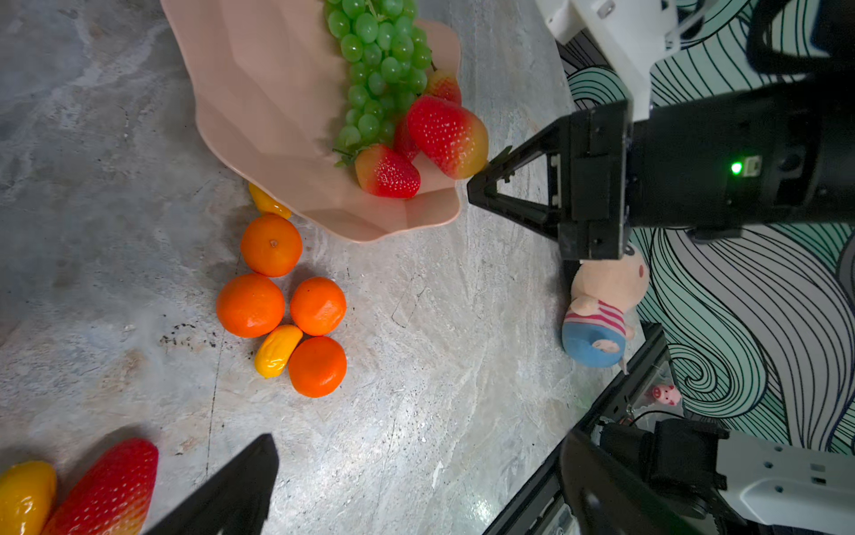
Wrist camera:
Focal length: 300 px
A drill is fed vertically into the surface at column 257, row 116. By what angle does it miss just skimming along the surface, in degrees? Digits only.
53
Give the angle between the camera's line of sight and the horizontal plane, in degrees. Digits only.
55
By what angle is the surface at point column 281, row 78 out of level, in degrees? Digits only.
20
